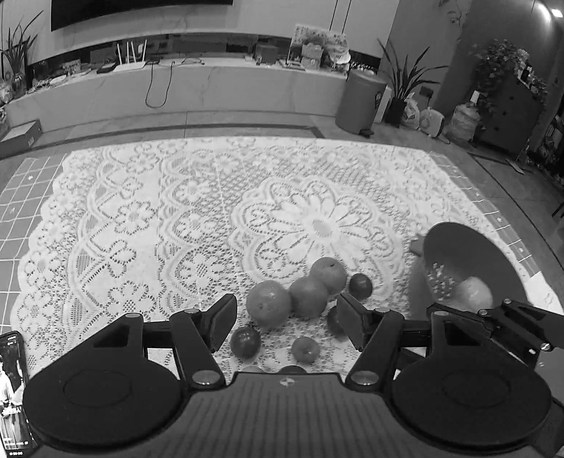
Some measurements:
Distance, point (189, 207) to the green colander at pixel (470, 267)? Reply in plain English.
The vector from point (189, 207) to the green colander at pixel (470, 267) has a length of 0.440 metres.
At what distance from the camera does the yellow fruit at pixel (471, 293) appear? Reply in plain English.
The yellow fruit at pixel (471, 293) has a depth from the camera of 0.279 metres.
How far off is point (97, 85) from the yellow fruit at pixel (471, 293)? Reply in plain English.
A straight line from the yellow fruit at pixel (471, 293) to point (97, 85) would be 1.889 metres long.
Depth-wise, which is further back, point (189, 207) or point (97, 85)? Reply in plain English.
Given point (189, 207) and point (97, 85), the farther one from the lens is point (97, 85).
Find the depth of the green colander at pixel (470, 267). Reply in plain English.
From the lens, the green colander at pixel (470, 267) is about 0.346 metres away.
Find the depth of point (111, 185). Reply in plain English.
The camera sees point (111, 185) at a depth of 0.384 metres.
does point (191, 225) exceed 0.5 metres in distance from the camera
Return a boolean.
false
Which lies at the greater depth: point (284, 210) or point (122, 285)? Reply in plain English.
Depth comparison of point (284, 210) and point (122, 285): the farther is point (284, 210).
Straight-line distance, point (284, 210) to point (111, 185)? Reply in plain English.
Point (284, 210) and point (111, 185) are 0.293 metres apart.
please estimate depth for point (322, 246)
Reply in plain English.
The z-distance from the camera to point (322, 246) is 0.368 metres.
